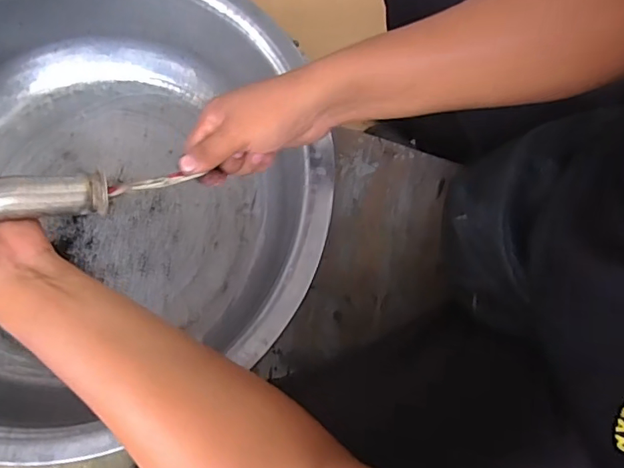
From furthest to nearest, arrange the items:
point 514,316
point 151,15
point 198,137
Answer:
1. point 151,15
2. point 514,316
3. point 198,137

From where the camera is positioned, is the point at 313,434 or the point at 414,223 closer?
the point at 313,434

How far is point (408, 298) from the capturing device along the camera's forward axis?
61.1 centimetres

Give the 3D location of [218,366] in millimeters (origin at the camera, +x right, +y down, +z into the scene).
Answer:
(-64, 87, 331)

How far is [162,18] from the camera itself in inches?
22.24

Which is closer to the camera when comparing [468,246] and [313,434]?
[313,434]

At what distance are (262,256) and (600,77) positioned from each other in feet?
1.137

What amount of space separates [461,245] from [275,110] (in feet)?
0.721

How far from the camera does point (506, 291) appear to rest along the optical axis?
46.5 centimetres

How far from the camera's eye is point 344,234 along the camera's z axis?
2.048 ft

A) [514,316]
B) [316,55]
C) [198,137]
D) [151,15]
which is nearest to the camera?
[198,137]

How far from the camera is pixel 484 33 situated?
1.222 feet

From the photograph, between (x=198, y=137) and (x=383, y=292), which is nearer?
(x=198, y=137)

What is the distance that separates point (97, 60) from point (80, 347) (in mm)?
433

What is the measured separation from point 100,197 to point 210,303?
0.232 meters

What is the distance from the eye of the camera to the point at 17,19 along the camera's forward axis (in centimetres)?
52.6

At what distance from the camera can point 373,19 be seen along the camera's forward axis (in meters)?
1.065

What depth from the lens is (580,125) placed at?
1.512 feet

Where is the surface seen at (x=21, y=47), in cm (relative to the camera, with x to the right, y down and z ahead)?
(-35.2, -22.7, 55.0)

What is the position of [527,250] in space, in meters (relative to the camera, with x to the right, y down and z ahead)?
(0.167, 0.011, 0.434)

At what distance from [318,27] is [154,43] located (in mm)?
559

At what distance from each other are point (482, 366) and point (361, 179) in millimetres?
278

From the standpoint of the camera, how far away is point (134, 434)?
297mm
